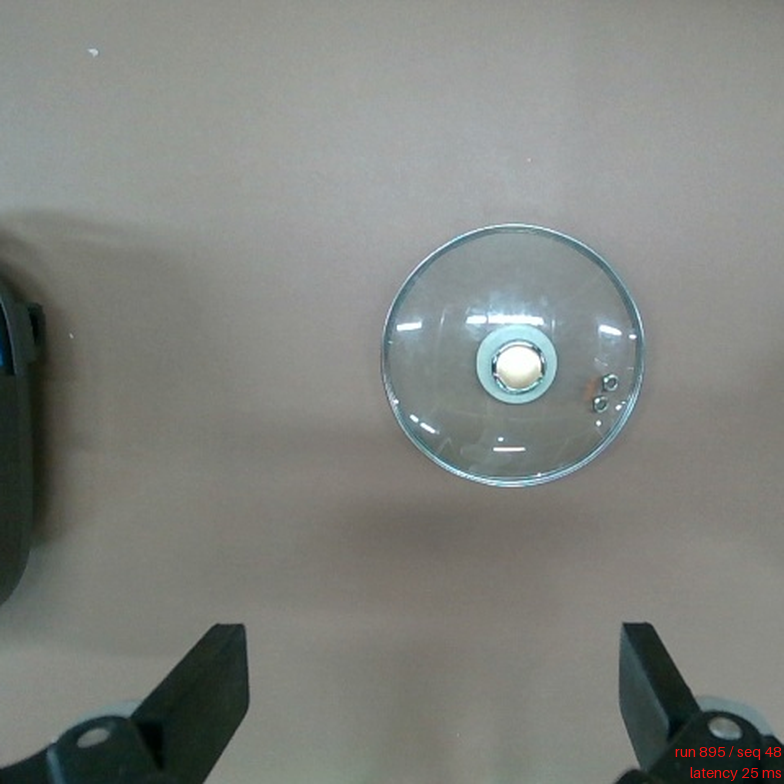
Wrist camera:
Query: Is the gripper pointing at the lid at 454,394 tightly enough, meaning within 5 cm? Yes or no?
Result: yes
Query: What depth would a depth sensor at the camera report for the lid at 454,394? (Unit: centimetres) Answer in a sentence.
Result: The camera sees the lid at 454,394 at a depth of 58.4 cm.
